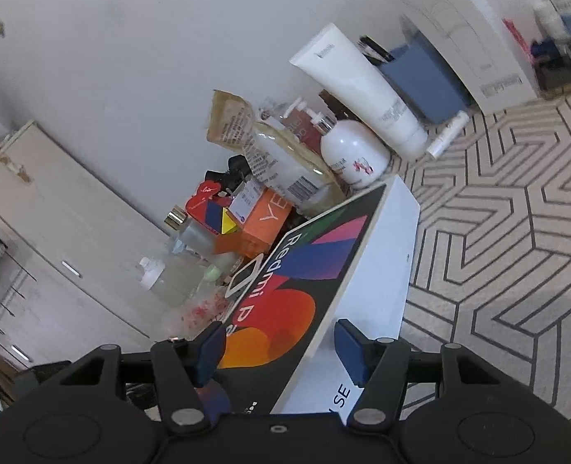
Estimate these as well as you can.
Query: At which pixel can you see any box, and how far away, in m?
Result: (324, 268), 0.209m
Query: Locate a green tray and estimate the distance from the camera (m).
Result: No green tray in view.
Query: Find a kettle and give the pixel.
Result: No kettle in view.
